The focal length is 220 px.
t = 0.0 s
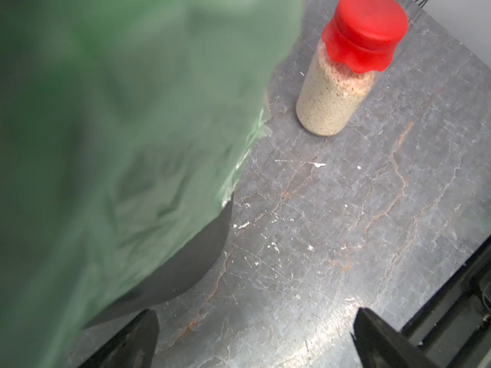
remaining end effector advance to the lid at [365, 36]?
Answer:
About 0.155 metres, forward only.
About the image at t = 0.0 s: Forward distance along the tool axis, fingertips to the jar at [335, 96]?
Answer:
The jar at [335, 96]: 0.188 metres.
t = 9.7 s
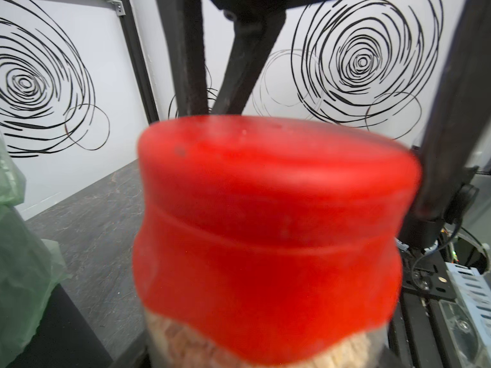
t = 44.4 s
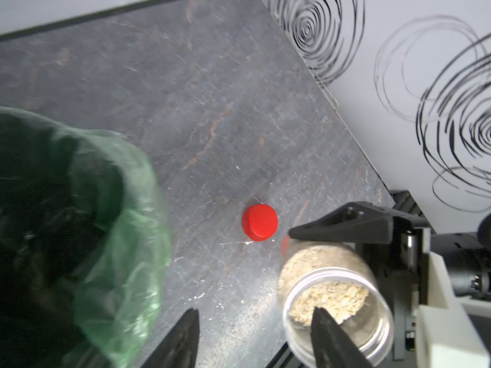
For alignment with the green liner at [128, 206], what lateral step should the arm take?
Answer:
Approximately 0.092 metres to the left.
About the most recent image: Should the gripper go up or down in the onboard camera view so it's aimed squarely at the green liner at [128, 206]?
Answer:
Head up to aim at the green liner at [128, 206].
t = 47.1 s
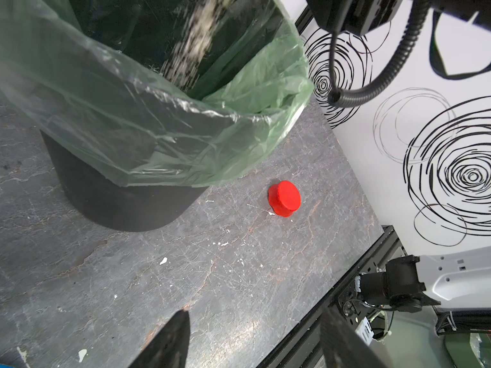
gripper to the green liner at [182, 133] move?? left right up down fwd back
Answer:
0.037 metres to the left, 0.064 metres up and 0.050 metres forward in the hand's frame.
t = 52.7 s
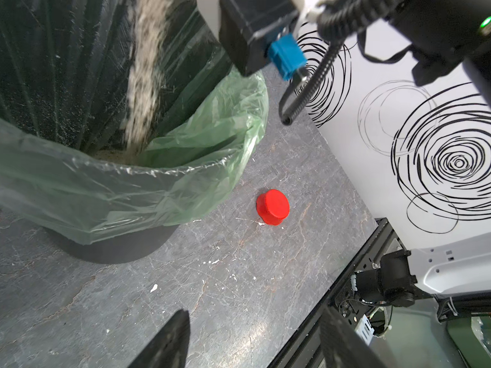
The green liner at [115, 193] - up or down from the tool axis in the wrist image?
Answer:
Head up to aim at the green liner at [115, 193].
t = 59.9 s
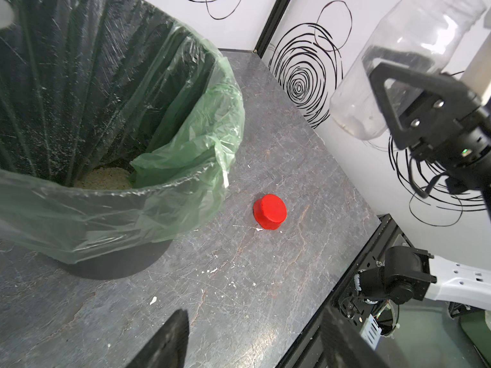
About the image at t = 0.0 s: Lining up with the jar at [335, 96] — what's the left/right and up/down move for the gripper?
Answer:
Move 0.087 metres to the right and 0.072 metres up to align with the jar at [335, 96].
